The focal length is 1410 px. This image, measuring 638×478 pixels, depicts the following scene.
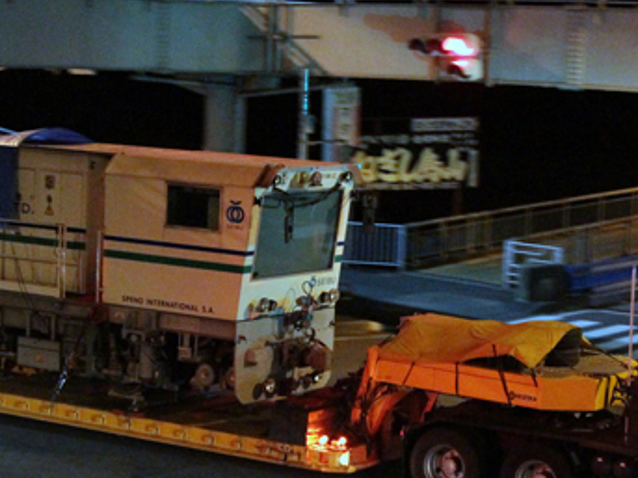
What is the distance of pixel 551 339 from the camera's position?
15.9m

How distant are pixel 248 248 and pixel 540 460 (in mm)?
4843

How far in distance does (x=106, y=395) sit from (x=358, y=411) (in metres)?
4.24

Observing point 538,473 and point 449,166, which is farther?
point 449,166

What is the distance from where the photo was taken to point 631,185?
65.4 meters

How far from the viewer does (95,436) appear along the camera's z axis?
19.3 meters

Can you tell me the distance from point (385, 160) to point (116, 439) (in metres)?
18.9

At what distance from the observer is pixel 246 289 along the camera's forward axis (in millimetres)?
18260

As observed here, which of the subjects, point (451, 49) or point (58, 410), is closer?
point (58, 410)

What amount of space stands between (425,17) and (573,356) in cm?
2023

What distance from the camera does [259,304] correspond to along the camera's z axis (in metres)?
18.6

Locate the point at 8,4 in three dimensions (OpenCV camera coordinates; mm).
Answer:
(-6966, -5250, 32009)

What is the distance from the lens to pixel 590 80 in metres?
33.4

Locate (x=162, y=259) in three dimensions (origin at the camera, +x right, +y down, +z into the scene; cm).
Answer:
(-208, 27, 1880)

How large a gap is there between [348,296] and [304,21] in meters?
8.99

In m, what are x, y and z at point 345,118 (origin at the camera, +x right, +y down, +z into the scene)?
(0.69, -3.20, 37.52)

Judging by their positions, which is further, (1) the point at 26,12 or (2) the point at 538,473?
(1) the point at 26,12

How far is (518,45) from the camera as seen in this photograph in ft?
113

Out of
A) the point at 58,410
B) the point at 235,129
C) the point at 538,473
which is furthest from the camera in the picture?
the point at 235,129

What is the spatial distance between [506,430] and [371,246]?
19622 mm

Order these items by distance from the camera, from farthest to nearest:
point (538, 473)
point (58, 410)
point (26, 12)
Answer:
point (26, 12) > point (58, 410) > point (538, 473)

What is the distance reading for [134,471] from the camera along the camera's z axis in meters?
17.7

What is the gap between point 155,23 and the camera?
34.9m
